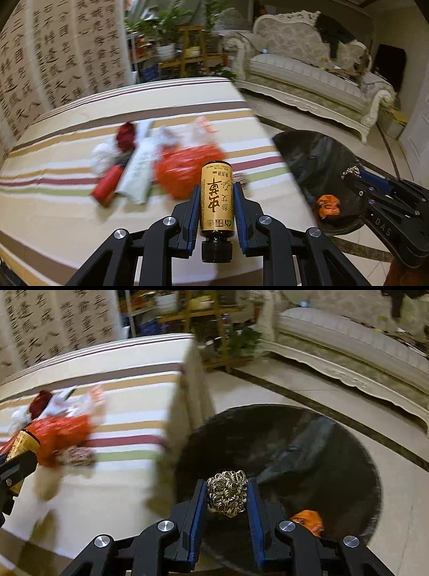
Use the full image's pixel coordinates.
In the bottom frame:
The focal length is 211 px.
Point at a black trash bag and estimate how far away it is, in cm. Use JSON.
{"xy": [313, 454], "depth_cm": 31.4}
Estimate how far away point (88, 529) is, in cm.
12.3
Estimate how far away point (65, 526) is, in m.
0.12
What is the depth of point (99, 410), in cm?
22.9
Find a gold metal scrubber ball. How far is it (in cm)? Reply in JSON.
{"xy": [228, 493], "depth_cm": 11.8}
